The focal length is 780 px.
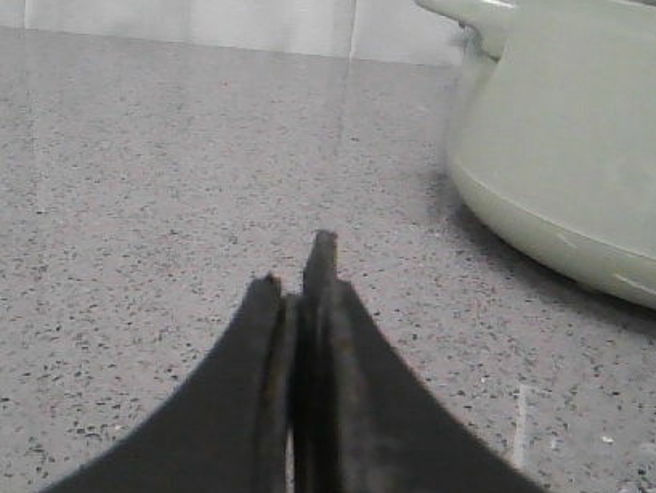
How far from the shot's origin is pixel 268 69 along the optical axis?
698 mm

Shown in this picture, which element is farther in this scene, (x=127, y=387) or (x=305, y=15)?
(x=305, y=15)

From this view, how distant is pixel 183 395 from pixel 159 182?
358mm

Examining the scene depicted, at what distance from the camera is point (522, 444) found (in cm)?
26.4

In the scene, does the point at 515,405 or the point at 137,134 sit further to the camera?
the point at 137,134

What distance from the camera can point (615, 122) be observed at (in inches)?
12.14

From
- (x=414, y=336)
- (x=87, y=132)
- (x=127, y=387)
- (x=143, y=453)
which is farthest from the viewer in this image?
(x=87, y=132)

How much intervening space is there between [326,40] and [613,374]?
53.3 cm

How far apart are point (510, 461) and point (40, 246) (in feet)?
0.713

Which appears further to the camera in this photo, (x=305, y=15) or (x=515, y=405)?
(x=305, y=15)

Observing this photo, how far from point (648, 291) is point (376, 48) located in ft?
1.630

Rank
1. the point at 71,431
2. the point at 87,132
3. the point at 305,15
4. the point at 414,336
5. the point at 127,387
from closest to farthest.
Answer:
the point at 71,431 < the point at 127,387 < the point at 414,336 < the point at 87,132 < the point at 305,15

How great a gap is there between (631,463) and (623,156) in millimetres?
115

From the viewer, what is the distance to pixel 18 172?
0.423 metres

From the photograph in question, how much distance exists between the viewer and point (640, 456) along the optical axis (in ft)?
0.869

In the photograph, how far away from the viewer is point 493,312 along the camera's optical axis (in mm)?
339

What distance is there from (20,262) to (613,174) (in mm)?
247

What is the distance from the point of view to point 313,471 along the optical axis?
0.097m

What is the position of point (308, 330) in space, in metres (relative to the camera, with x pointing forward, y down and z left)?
(0.120, 0.012, 0.003)

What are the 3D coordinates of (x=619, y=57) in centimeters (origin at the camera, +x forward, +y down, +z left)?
(30.1, -7.3, -11.3)

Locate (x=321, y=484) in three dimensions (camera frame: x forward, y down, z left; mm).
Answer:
(89, 25, 1)

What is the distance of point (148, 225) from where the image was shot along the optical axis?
14.96 inches

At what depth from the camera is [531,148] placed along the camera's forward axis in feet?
1.109
